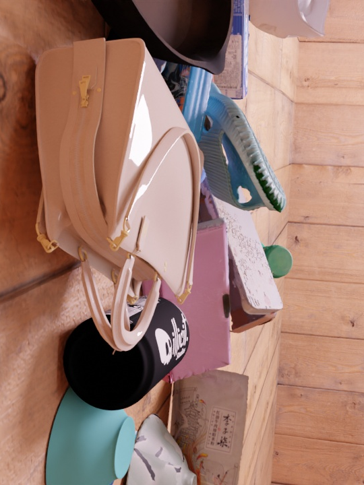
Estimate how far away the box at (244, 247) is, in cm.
81.8
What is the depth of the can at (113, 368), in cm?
56.9
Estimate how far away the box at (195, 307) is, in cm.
74.3
